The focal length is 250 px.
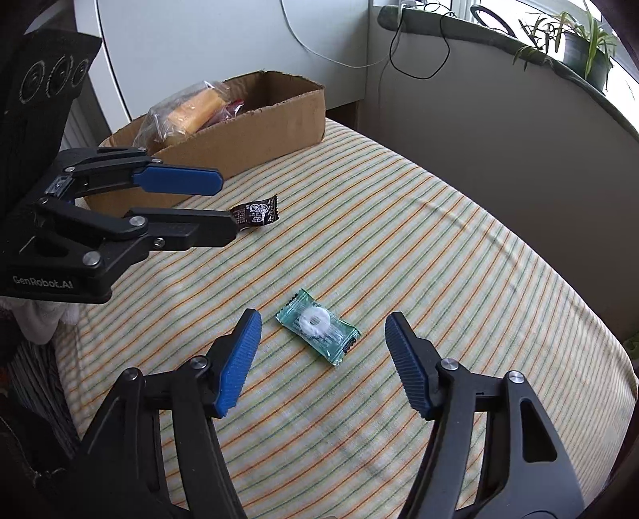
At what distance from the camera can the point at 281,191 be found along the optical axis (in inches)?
8.26

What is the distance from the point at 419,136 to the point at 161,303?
66.9cm

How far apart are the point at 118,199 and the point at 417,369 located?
23.7 cm

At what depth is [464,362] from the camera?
0.404 ft

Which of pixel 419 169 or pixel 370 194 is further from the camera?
pixel 419 169

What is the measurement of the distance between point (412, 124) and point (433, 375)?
0.664 meters

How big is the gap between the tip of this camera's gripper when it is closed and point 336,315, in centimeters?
1.9

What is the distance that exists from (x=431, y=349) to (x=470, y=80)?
22.87 inches

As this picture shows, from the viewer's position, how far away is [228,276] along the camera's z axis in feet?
0.538

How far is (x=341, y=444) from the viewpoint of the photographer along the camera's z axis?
10.2cm

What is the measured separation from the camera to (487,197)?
1.671 ft

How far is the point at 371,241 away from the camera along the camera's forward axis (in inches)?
6.98

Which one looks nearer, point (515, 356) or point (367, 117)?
point (515, 356)

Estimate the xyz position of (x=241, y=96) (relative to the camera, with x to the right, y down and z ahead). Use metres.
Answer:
(-0.116, -0.231, 0.299)

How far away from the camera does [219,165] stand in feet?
0.662

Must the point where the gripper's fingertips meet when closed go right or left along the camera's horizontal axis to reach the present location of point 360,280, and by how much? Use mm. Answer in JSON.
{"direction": "right", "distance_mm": 25}

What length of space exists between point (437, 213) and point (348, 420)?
170mm

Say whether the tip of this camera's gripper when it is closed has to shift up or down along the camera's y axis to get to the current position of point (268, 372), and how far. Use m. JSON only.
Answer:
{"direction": "down", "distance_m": 0.032}

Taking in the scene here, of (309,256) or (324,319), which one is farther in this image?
(309,256)

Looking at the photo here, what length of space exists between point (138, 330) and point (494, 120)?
667 millimetres

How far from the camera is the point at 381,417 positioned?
0.110m

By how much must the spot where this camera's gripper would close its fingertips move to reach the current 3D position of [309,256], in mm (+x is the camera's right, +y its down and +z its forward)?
(-9, -34, 43)

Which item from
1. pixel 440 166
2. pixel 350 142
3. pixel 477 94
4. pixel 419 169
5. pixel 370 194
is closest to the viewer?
pixel 370 194

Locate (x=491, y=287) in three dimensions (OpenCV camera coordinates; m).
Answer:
(0.127, 0.026, 0.150)

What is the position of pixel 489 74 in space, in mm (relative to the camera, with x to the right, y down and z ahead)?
(357, -378, 322)

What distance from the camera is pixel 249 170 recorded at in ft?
0.757

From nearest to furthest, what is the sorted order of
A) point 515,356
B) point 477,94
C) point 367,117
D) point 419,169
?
1. point 515,356
2. point 419,169
3. point 477,94
4. point 367,117
